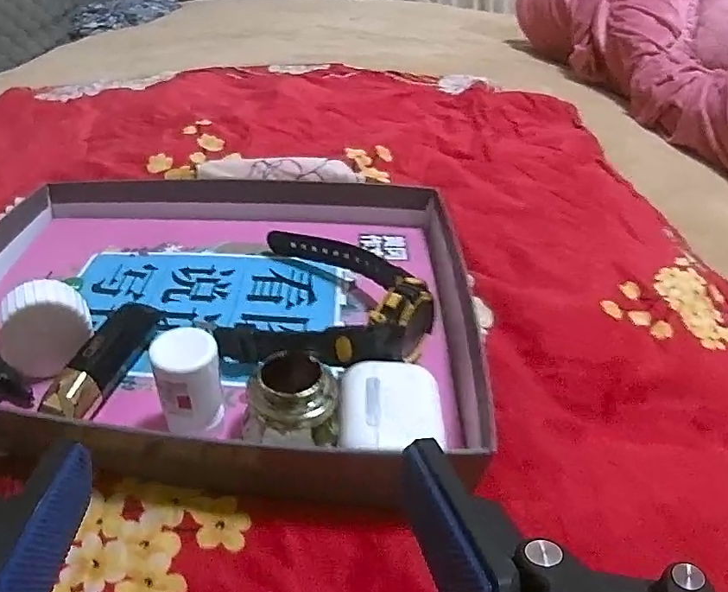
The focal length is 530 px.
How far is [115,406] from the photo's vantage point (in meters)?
0.23

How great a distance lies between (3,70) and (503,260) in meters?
1.16

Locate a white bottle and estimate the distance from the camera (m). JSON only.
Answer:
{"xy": [186, 384], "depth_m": 0.192}

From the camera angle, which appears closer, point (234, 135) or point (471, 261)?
point (471, 261)

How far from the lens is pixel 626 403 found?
0.26 metres

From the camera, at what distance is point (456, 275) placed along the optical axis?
299 mm

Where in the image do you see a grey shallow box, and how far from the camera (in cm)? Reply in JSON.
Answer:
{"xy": [467, 319], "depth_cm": 26.4}

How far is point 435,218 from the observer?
1.201 feet

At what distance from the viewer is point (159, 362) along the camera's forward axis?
19.1 cm

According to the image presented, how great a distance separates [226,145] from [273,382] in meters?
0.34

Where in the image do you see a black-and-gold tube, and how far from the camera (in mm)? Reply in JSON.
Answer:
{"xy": [104, 366], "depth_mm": 224}

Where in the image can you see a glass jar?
(292, 405)

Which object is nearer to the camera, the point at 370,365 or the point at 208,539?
the point at 208,539

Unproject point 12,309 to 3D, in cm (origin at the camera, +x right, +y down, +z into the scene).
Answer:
(-16.0, 0.6, 20.7)

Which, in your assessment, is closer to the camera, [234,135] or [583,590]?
[583,590]

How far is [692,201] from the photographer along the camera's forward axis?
515mm

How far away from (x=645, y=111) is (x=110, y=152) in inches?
29.05

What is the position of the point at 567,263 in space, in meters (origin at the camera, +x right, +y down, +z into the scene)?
(0.149, -0.024, 0.368)

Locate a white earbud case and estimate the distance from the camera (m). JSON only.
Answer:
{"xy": [389, 405], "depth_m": 0.216}

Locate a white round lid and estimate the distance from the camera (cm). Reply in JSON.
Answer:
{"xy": [44, 327], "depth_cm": 21.9}

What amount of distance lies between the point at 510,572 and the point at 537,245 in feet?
1.10

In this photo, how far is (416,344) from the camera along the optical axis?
257mm

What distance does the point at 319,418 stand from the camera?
8.10 inches
